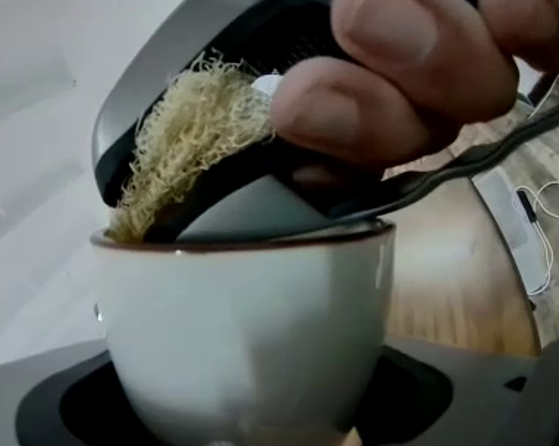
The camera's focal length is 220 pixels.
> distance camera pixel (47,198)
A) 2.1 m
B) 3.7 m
A
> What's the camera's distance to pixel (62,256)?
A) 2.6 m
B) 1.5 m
A
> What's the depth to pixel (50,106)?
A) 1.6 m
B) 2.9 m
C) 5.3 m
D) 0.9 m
A
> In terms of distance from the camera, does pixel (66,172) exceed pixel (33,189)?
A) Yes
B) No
A
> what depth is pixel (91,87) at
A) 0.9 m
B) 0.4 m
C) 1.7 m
C
